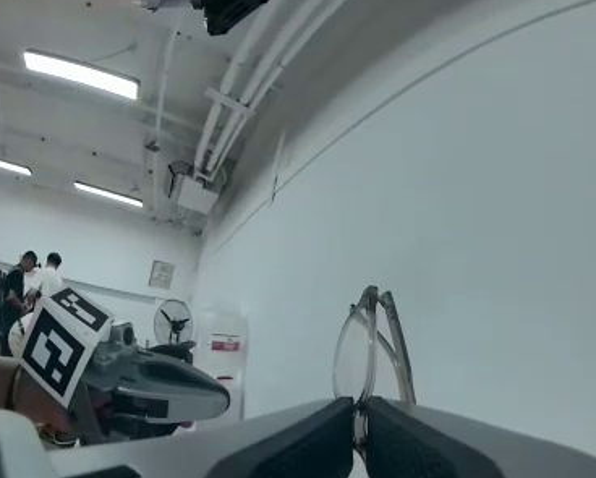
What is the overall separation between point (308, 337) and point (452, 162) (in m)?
0.750

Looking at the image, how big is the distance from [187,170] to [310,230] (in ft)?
8.365

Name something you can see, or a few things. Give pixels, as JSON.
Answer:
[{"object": "glasses", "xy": [371, 345]}]

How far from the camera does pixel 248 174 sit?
2719 mm

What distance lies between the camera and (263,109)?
2.784 metres

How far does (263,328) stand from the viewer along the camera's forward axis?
1.273 meters

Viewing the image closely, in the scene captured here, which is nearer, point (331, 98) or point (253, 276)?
point (331, 98)

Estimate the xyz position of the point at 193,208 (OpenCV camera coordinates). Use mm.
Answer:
(-1542, -471, 3698)

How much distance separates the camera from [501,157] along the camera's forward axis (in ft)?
1.392

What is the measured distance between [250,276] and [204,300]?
72.16 inches

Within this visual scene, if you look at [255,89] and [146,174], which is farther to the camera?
[146,174]

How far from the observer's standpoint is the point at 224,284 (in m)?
2.356

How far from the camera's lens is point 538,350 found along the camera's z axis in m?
0.249

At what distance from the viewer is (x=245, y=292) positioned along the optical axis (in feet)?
5.553

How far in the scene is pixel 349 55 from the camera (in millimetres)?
1473

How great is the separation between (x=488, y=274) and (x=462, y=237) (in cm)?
10.9

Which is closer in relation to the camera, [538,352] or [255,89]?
[538,352]

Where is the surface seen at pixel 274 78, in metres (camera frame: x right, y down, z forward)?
(-0.183, -0.990, 1.462)
